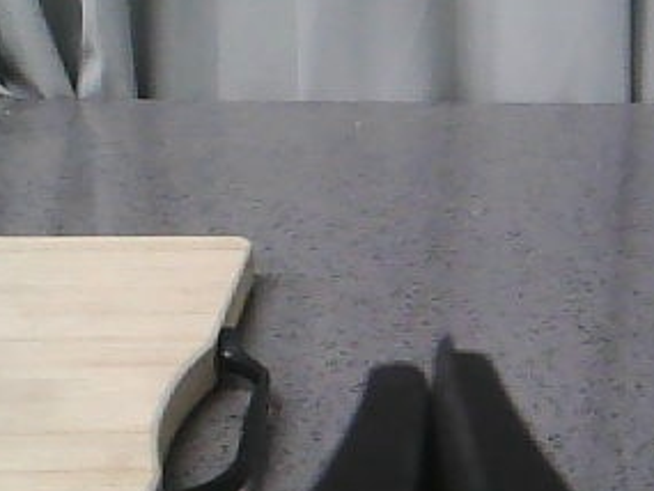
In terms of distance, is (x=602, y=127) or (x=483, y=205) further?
(x=602, y=127)

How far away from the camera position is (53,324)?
15.74 inches

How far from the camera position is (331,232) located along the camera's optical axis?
53.2cm

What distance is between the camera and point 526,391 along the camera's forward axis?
1.249 feet

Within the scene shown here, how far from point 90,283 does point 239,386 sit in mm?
81

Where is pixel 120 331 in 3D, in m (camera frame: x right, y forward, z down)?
(-0.069, 0.392, 0.028)

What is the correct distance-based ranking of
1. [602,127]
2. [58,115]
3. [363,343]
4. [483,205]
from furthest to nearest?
[58,115] > [602,127] > [483,205] > [363,343]

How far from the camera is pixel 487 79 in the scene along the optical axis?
2.570 ft

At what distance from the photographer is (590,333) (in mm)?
418

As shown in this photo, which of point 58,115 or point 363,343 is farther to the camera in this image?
point 58,115

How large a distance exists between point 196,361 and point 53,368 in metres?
0.044

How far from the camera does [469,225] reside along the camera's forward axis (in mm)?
533

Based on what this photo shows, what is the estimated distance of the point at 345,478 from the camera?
0.092 meters

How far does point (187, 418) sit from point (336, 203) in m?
0.217

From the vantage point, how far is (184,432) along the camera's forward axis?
0.367m

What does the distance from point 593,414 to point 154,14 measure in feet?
1.728

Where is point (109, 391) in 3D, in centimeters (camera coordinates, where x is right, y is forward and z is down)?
(-6.5, 35.4, 4.3)

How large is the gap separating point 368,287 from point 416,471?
376 mm

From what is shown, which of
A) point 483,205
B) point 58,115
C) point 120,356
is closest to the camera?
point 120,356

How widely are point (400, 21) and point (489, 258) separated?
315 mm

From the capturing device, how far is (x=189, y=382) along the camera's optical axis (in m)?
0.370

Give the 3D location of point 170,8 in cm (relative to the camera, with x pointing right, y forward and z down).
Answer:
(-11.0, 79.8, -16.8)
